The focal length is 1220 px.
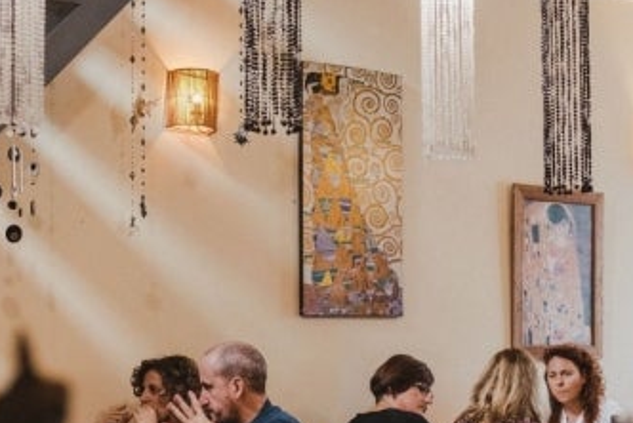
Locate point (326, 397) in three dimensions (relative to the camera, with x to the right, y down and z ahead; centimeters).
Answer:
(5, 94, 612)

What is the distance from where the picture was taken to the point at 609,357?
7264 millimetres

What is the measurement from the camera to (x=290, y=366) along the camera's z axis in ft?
19.8

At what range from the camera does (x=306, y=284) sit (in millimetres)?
6106

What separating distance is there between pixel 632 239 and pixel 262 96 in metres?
3.51

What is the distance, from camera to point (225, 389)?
3972 millimetres

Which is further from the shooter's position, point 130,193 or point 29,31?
point 130,193

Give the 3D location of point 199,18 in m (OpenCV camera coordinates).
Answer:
(-0.56, -0.93, 5.96)

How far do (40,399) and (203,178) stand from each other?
5.00 m

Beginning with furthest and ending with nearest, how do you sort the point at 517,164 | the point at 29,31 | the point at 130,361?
the point at 517,164 → the point at 130,361 → the point at 29,31

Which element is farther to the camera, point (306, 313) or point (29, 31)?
point (306, 313)

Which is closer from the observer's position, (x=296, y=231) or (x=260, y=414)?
(x=260, y=414)

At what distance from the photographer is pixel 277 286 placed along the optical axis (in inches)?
239

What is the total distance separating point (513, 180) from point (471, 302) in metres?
0.78

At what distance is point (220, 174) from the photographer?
235 inches

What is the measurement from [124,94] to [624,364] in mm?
3523

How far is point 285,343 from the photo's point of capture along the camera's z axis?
6031 millimetres

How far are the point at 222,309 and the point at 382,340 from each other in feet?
3.13

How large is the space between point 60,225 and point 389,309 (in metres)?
1.84

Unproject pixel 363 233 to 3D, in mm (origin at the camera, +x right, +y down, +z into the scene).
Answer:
(242, 115, 6324)

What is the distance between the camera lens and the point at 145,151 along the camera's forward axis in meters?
5.74

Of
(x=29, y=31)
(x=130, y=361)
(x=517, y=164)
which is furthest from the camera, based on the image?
(x=517, y=164)

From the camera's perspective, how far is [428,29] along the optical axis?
438 centimetres
